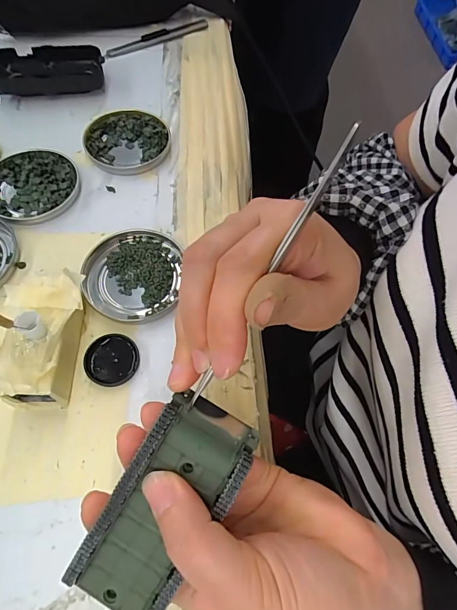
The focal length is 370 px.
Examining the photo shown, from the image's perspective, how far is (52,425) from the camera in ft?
0.77

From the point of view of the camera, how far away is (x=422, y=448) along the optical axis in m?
0.18

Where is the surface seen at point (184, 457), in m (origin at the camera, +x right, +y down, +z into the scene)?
(-0.019, 0.063, 0.154)

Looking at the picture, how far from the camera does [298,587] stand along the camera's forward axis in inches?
5.40

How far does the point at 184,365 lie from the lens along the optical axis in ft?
0.54

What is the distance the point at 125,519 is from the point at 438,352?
0.16 m

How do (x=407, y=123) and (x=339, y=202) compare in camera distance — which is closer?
(x=339, y=202)

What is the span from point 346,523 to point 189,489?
72 mm

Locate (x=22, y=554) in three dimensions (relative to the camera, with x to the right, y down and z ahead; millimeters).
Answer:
(-114, 138, 206)

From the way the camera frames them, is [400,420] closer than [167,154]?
Yes

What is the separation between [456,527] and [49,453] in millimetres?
220

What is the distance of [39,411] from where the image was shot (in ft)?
0.78

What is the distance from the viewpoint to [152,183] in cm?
33.0

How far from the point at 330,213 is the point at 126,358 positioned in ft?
0.55

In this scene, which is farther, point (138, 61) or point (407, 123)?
point (138, 61)

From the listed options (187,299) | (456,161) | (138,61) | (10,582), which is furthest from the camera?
(138,61)

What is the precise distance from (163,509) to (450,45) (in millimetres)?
2434

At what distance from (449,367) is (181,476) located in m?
0.13

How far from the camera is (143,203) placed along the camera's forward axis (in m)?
0.32

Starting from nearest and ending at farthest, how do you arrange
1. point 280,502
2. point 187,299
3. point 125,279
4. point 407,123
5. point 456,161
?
point 187,299
point 280,502
point 456,161
point 125,279
point 407,123

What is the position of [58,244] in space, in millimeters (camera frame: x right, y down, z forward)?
(-138, -50, 297)

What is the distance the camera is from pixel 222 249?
14.6 centimetres

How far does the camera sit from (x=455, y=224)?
193 mm
